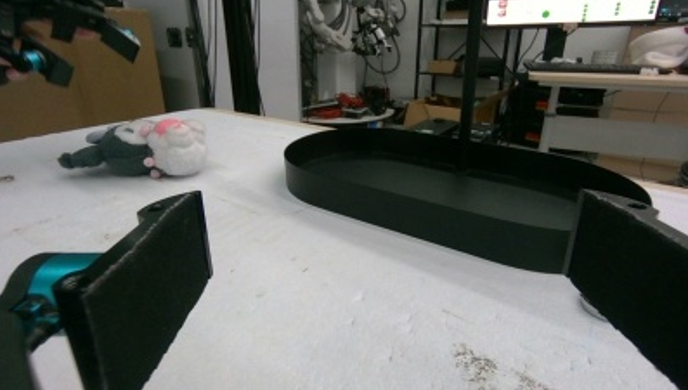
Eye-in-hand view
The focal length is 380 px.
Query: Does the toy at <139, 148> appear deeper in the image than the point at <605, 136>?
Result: No
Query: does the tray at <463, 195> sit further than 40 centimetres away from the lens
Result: No
